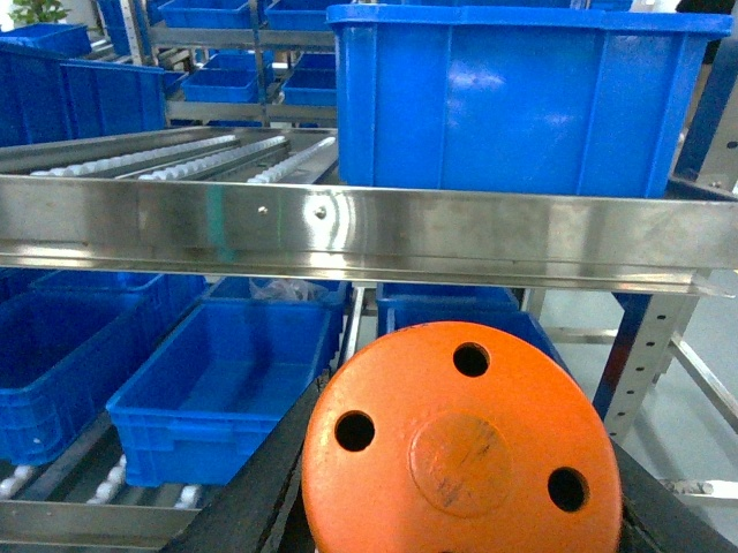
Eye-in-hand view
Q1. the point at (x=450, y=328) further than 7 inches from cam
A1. No

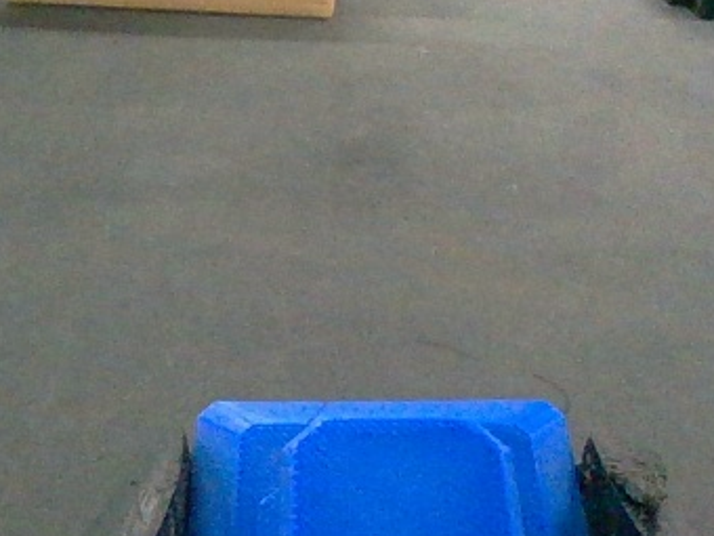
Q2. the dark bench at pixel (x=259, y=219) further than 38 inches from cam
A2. No

